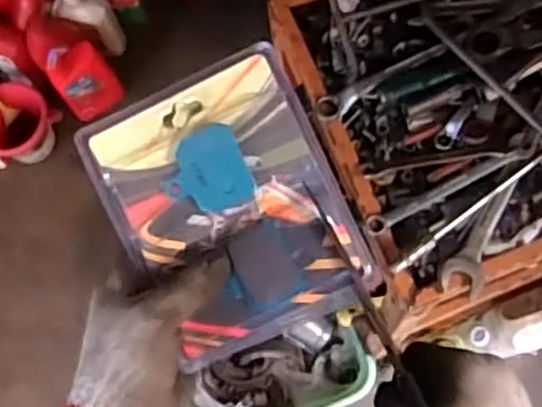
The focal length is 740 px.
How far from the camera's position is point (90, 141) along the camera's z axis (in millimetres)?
467

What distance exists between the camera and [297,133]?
1.514 ft

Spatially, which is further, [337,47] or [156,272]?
[337,47]

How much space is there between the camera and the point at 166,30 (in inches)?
69.28

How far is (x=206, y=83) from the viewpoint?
1.517 feet

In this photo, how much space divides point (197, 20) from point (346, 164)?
1123 millimetres

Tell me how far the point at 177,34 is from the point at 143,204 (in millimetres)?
1367

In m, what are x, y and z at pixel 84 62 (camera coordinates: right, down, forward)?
(-0.375, -0.283, 1.496)

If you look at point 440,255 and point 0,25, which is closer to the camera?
point 440,255

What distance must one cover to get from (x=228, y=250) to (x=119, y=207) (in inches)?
2.92

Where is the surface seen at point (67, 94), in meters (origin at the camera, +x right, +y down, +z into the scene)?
(-0.414, -0.222, 1.518)

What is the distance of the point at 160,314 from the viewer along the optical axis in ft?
1.39

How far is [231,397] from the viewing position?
1.36 m

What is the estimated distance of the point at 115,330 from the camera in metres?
0.42

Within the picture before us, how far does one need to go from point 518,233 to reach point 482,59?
16.9 centimetres

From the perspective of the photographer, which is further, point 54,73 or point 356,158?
point 54,73

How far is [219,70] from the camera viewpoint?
1.518 feet

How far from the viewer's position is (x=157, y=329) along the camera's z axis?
1.374ft

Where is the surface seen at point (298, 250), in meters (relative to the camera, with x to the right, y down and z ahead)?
(0.017, 0.029, 0.457)

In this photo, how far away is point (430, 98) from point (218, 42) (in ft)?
3.76

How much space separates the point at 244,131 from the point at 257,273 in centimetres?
8.8

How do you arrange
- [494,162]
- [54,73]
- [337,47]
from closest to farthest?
[494,162]
[337,47]
[54,73]

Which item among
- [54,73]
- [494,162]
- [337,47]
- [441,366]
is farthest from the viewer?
[54,73]
